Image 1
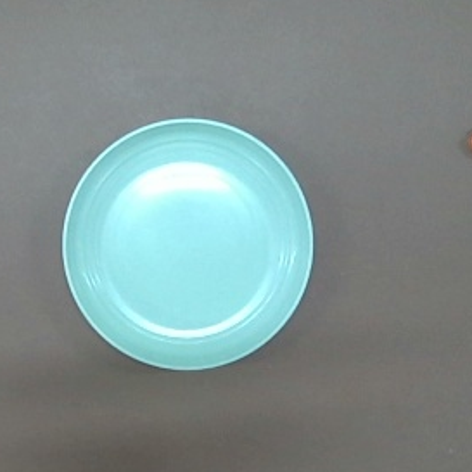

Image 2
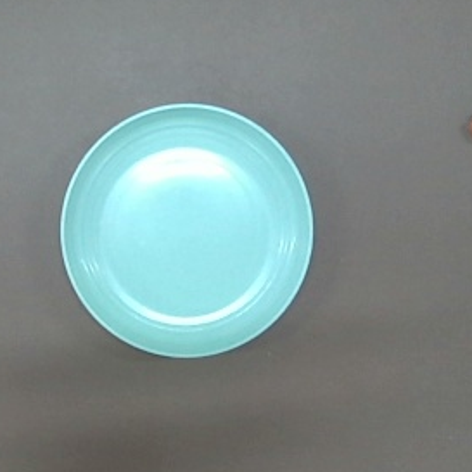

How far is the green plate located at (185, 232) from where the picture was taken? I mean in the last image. About 54.1 cm from the camera.
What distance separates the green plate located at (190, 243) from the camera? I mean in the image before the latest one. Looks like 54.5 cm.
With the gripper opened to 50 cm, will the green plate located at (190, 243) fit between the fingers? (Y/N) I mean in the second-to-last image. Y
